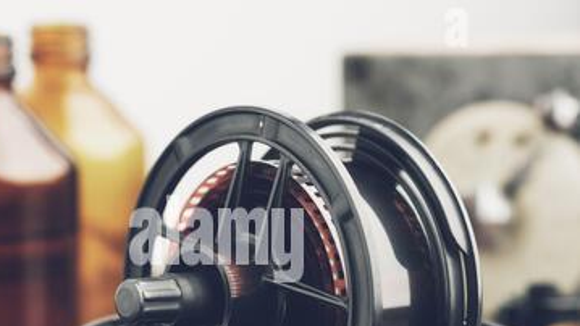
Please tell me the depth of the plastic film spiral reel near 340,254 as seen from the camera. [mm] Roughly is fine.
577 millimeters
